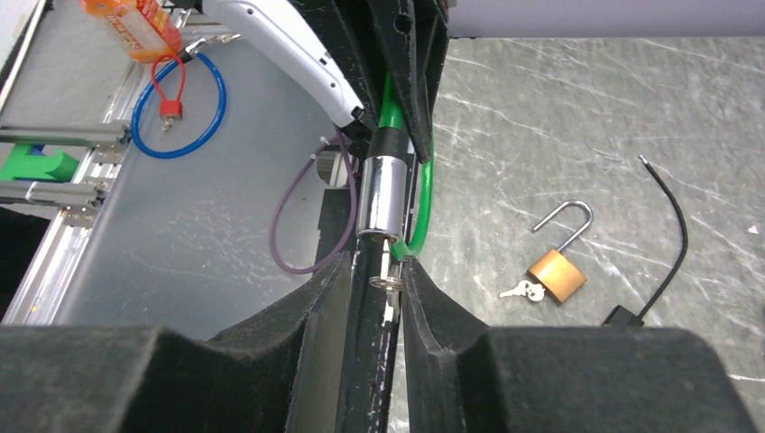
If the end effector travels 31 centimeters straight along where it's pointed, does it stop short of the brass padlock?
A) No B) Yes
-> A) No
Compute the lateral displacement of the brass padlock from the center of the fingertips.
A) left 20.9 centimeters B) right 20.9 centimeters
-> B) right 20.9 centimeters
